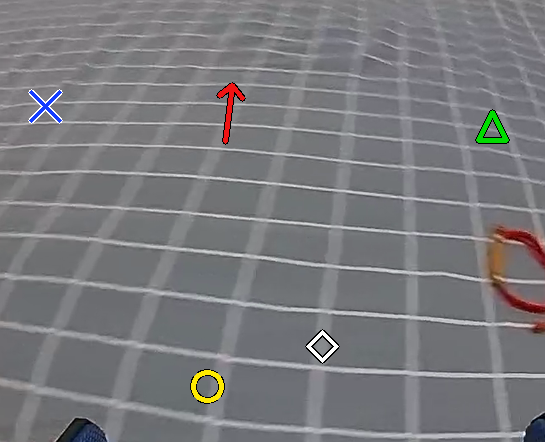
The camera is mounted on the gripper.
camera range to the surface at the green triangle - 447 mm
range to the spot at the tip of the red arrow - 484 mm
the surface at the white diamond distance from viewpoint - 271 mm
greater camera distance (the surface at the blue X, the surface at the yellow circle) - The surface at the blue X
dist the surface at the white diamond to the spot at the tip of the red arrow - 298 mm
